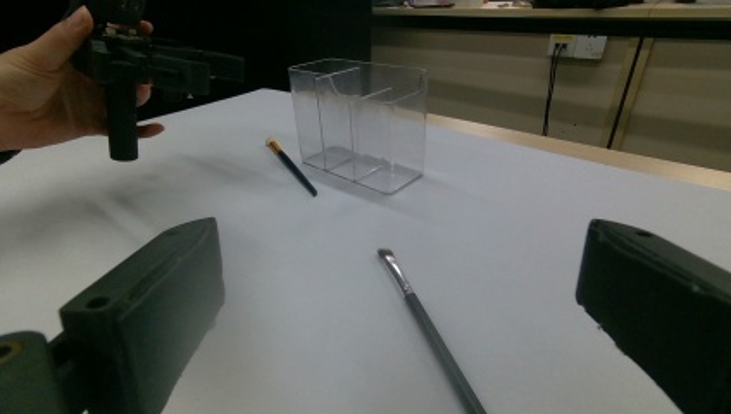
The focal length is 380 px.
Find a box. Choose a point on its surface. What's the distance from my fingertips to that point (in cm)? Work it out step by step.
Where the fingertips would meet: pixel (394, 228), depth ≈ 11.2 cm
Box: pixel (359, 99), depth ≈ 30.9 cm
Forward = object depth − fingertip depth = 30.9 − 11.2 = 19.7 cm
Right of the fingertips ≈ -1.3 cm
Down from the fingertips ≈ -9.5 cm
Distance = √(forward² + right² + down²) = √(19.7² + (-1.3)² + (-9.5)²) = 21.9 cm
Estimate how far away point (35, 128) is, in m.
0.301
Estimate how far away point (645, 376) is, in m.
0.173
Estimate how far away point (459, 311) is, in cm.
21.6
